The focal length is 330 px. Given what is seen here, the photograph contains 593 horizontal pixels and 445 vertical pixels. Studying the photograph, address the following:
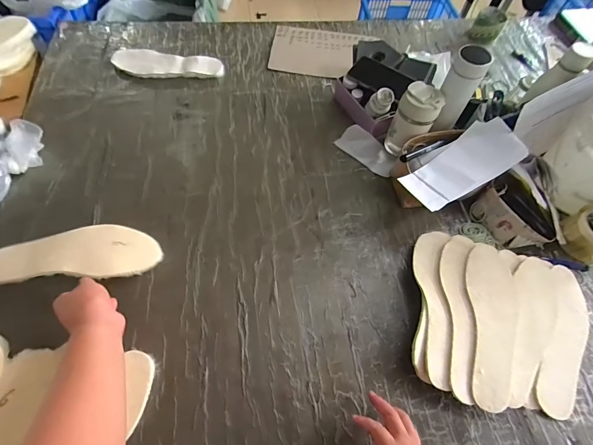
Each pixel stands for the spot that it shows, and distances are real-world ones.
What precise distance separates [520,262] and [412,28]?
30.31 inches

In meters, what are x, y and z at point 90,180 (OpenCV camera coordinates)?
(-0.427, -0.087, 0.680)

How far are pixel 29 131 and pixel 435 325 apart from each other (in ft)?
2.723

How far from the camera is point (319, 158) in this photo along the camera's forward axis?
755 millimetres

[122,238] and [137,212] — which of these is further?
[137,212]

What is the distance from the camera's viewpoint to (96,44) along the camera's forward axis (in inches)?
33.79

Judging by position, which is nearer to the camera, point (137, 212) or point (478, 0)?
point (137, 212)

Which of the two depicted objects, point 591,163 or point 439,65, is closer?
point 591,163

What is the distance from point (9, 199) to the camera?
2.070 feet

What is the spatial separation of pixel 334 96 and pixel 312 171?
24.7cm

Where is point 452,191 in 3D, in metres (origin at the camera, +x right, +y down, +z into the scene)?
(0.291, -0.058, 0.612)

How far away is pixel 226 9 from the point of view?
2.149 m

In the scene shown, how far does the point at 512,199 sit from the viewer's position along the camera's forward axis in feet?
2.201

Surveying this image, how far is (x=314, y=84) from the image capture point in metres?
0.874

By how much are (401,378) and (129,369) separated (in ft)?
1.396

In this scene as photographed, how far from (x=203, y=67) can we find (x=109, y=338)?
695mm

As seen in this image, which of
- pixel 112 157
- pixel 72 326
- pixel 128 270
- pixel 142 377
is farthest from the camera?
pixel 112 157

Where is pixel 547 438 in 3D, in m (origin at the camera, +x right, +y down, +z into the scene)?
(0.382, 0.329, 0.500)

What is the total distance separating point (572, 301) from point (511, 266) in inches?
4.96

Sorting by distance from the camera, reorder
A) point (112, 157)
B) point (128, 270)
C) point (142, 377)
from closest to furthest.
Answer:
point (142, 377) → point (128, 270) → point (112, 157)

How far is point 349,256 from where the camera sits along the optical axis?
0.642 meters

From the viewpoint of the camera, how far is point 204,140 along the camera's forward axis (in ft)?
2.473

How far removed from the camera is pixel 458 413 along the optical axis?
51.2 centimetres
